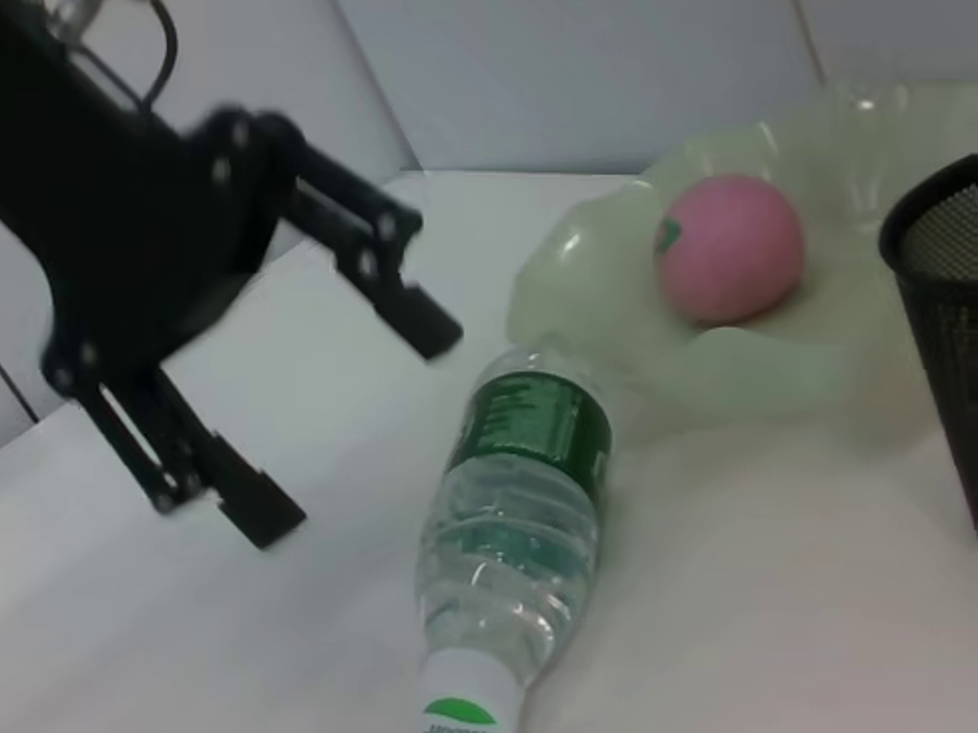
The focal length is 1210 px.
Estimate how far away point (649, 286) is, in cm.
57.4
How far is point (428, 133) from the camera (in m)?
0.945
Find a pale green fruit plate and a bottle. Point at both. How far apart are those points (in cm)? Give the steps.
Pale green fruit plate: at (846, 155), depth ≈ 55.6 cm
Bottle: at (511, 529), depth ≈ 41.2 cm
Offset in the image plane ≈ 22.6 cm
Depth offset = 55.6 - 41.2 = 14.4 cm
Straight-line distance = sqrt(offset in the image plane^2 + depth offset^2) = sqrt(22.6^2 + 14.4^2) = 26.8 cm
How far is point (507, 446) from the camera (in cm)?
43.4
